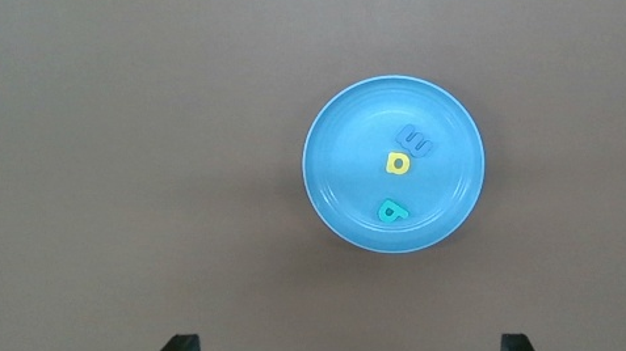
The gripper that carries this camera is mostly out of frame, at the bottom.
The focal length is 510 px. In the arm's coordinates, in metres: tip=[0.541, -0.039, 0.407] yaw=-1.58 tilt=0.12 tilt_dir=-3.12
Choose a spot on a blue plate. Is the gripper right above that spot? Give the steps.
Blue plate: at (394, 160)
Where the gripper would land: (373, 135)
Gap right in the image ≈ 0.022 m
Gap up in the image ≈ -0.029 m
Image right, in the arm's axes = (cos(yaw), sin(yaw)) = (cos(-1.58), sin(-1.58)) = (-0.009, -1.000)
Image up, in the arm's axes = (-sin(yaw), cos(yaw)) = (1.000, -0.009)
Move = gap right * image right + gap up * image up = 0.022 * (-0.009, -1.000) + (-0.029) * (1.000, -0.009) = (-0.029, -0.022) m
New position = tip + move = (0.541, -0.039) + (-0.029, -0.022) = (0.512, -0.061) m
Length of the move = sqrt((-0.029)^2 + (-0.022)^2) = 0.036 m
Lined up (within 0.02 m)? 0.036 >= 0.02, so no
